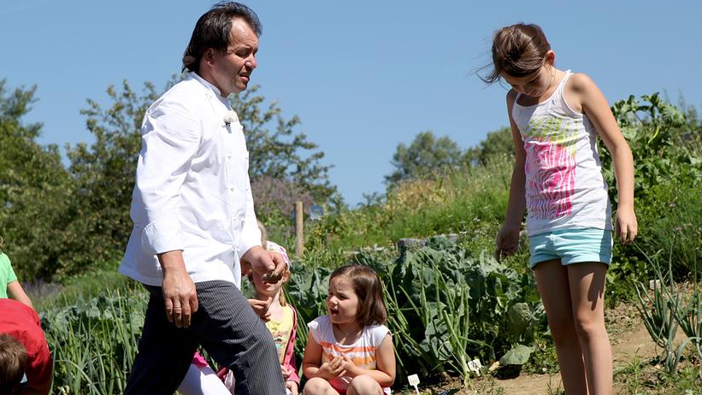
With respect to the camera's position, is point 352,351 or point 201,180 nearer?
point 201,180

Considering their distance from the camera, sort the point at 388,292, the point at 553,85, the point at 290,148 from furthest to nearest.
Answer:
the point at 290,148, the point at 388,292, the point at 553,85

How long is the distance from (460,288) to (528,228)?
142 cm

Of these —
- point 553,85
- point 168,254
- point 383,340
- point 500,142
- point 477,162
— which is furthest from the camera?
point 500,142

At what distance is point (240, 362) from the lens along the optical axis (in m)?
3.17

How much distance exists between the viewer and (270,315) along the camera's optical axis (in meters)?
4.67

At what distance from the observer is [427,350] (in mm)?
5002

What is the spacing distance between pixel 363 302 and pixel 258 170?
59.7ft

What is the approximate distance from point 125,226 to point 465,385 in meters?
15.2

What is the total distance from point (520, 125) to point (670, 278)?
1148 mm

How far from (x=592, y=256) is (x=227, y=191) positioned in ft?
4.19

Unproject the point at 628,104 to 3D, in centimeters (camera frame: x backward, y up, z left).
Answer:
(-645, 61, -181)

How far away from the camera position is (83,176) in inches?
758

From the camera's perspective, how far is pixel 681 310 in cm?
428

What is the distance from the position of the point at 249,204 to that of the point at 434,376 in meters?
2.03

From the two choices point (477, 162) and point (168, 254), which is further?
point (477, 162)

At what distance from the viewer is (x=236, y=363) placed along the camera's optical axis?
3176 millimetres

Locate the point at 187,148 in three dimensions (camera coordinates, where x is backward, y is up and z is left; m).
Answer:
(-3.18, 0.16, 0.54)

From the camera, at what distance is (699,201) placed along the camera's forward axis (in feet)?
21.4

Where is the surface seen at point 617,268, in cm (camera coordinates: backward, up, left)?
(-613, -43, -164)

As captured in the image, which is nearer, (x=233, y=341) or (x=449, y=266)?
(x=233, y=341)

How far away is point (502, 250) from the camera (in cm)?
393

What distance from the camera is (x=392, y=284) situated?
16.8ft
